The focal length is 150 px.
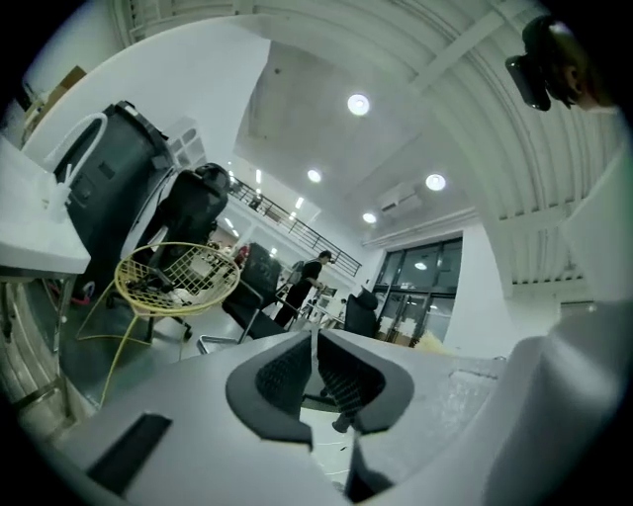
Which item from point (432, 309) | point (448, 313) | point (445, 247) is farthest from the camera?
point (445, 247)

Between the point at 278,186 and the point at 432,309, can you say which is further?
the point at 278,186

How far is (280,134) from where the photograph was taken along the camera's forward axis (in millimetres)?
4556

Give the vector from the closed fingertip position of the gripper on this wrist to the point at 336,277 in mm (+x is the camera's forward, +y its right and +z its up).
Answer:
(6044, 946, -812)

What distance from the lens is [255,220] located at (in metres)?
5.27

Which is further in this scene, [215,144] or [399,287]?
[399,287]

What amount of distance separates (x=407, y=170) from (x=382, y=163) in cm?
82.1

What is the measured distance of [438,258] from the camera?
3894 mm

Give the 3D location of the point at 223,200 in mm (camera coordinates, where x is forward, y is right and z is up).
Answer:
(740, -510, 318)

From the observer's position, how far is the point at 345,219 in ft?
21.42

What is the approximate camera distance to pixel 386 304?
4771 mm

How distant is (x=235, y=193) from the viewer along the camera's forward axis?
17.543 ft

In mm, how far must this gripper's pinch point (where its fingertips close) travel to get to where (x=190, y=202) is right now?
1009

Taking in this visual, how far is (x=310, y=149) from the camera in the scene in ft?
15.47

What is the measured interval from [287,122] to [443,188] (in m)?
5.39

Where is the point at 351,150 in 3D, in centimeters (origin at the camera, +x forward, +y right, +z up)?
(415.8, 121.4, 340.9)

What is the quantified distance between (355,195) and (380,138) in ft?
7.59

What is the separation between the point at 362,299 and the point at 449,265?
4080mm

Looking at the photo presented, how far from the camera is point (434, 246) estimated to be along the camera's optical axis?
423.8 centimetres

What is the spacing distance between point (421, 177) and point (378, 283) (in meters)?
4.02

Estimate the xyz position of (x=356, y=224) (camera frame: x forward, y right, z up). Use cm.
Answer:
(653.7, 192.6, 143.2)

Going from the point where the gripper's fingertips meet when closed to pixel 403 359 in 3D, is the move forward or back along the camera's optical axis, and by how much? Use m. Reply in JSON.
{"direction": "back", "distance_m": 0.052}

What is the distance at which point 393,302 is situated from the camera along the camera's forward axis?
4566 mm

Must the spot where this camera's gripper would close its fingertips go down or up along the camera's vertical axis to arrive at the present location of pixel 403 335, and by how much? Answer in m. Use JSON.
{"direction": "down", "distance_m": 2.186}

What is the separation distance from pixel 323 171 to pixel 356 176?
49.62 inches

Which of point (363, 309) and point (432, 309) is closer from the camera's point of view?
point (363, 309)

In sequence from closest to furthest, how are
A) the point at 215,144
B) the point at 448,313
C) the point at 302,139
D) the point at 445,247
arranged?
1. the point at 215,144
2. the point at 448,313
3. the point at 445,247
4. the point at 302,139
